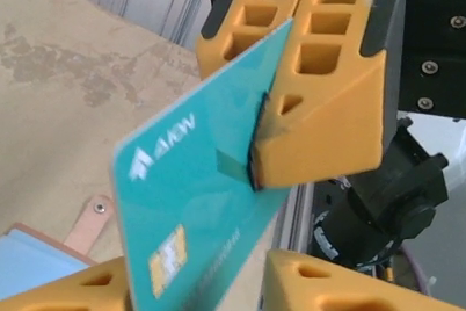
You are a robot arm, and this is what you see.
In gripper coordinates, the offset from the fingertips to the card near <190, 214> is 0.002 m left, 0.018 m up and 0.004 m back.
